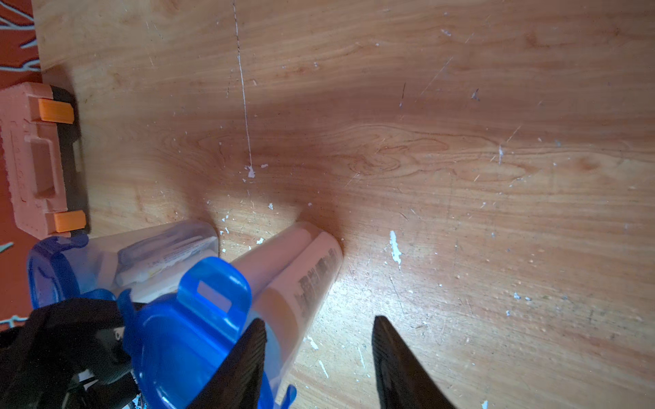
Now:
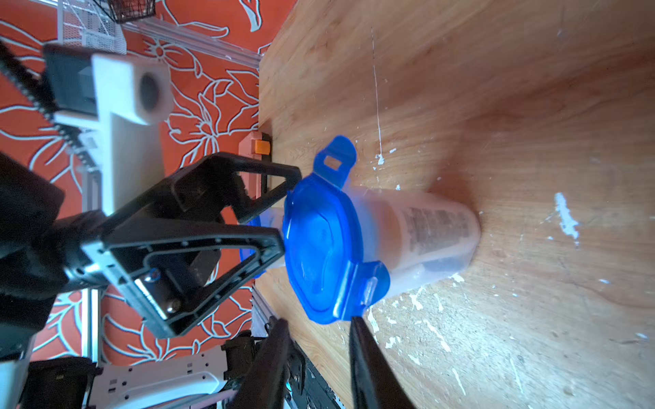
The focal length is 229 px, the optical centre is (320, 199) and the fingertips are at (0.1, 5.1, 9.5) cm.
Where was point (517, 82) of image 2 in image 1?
[371, 135]
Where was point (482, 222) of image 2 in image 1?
[343, 247]
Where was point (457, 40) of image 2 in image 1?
[327, 71]
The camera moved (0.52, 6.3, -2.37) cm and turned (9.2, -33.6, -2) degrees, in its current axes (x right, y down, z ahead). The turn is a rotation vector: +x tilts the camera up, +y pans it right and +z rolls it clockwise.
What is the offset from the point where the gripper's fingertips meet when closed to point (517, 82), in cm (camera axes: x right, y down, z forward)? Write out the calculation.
In image 1: (371, 135)
Lens distortion: small
Without the rotation = (371, 135) rotated by (-9.2, 33.6, 2) degrees = (555, 162)
Shift in y = 162 − 82 = 80 px
Pixels from centre = 162 − 199 = -37 px
Depth = (focal length × move down − pixels from centre × move ahead) ÷ shift = (229 × 6.3 − (-37) × (-2.37)) ÷ 80 = (1442.7 − 87.69) ÷ 80 = 1355.01 ÷ 80 = 16.9 cm
Right of the camera ≈ 14.5 cm
Down from the camera ≈ -8.0 cm
From the fingertips = (right, down, depth) − fingertips = (14.5, -8.0, 16.9) − (0.1, 5.1, 9.5) = (14.4, -13.1, 7.4) cm
Would closing now pinch that exact spot? no
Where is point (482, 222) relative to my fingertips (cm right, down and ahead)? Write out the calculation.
In image 1: (343, 247)
Lens distortion: small
Without the rotation = (343, 247) rotated by (-9.2, 33.6, 2) degrees = (512, 313)
Shift in y = 313 − 222 = 91 px
Pixels from centre = 313 − 199 = 114 px
Depth = (focal length × move down − pixels from centre × move ahead) ÷ shift = (229 × 6.3 − 114 × (-2.37)) ÷ 91 = (1442.7 − (-270.18)) ÷ 91 = 1712.88 ÷ 91 = 18.8 cm
Right of the camera = (x − centre x) × depth ÷ focal length = (482 − 320) × 18.8 ÷ 229 = 13.3 cm
Down from the camera = (y − centre y) × depth ÷ focal length = (222 − 199) × 18.8 ÷ 229 = 1.9 cm
From the fingertips = (right, down, depth) − fingertips = (13.3, 1.9, 18.8) − (0.1, 5.1, 9.5) = (13.2, -3.2, 9.3) cm
Would closing now pinch that exact spot? no
